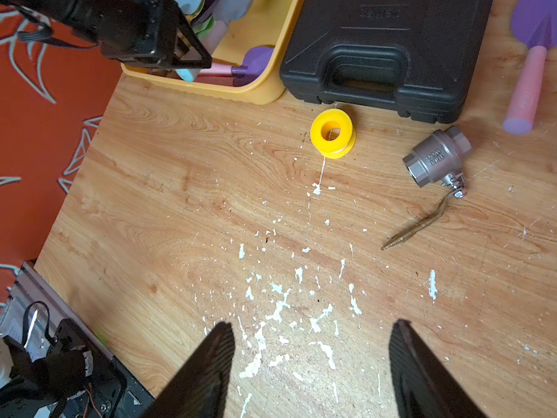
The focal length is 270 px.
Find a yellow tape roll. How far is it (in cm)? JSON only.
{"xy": [332, 132], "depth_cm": 38.7}
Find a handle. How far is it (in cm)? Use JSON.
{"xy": [523, 104], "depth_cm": 27.2}
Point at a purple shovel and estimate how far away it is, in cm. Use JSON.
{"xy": [552, 10], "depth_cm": 31.1}
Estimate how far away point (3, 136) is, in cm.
52.9
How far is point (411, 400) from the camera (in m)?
0.080
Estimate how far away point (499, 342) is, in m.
0.264
